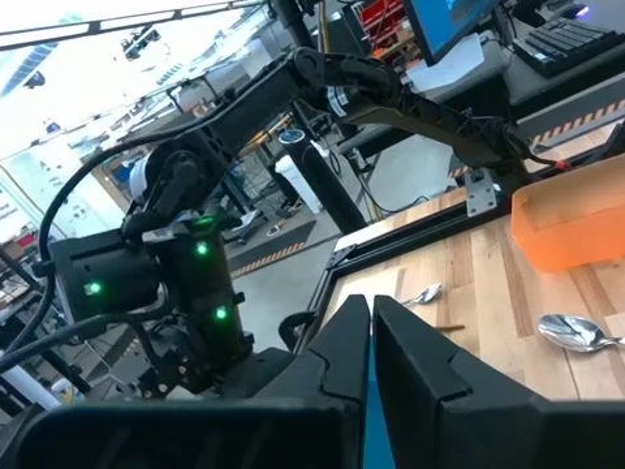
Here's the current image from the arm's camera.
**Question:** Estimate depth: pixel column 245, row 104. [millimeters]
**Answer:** Maybe 386 millimeters.

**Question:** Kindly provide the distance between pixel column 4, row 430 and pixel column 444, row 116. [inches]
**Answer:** Best guess: 104 inches.

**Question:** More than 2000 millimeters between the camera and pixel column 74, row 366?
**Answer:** yes

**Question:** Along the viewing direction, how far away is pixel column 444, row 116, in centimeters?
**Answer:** Maybe 56 centimeters.

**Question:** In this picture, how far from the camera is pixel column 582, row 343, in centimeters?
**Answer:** About 39 centimeters from the camera.

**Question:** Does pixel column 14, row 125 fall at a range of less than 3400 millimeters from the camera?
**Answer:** no

